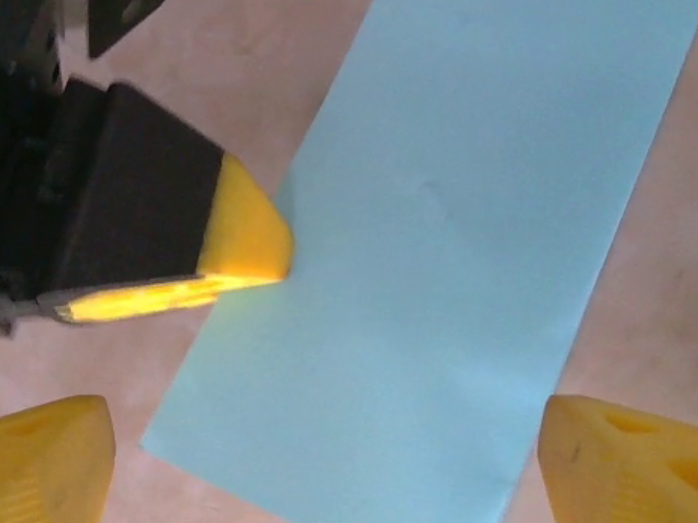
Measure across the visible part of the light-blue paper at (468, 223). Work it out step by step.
True size ≈ 11.0 cm
Edges: (303, 141), (593, 286)
Apparent size = √((593 - 303)² + (286 - 141)²) = 324 px
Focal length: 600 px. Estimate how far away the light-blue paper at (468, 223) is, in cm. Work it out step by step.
Depth = focal length × true size / apparent size = 600 × 11.0 / 324 = 20.4 cm
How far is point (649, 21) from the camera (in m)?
0.17
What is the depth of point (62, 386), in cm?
25.0
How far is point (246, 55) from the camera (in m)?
0.25
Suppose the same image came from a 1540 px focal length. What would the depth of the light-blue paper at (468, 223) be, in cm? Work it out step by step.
Depth = focal length × true size / apparent size = 1540 × 11.0 / 324 = 52.3 cm
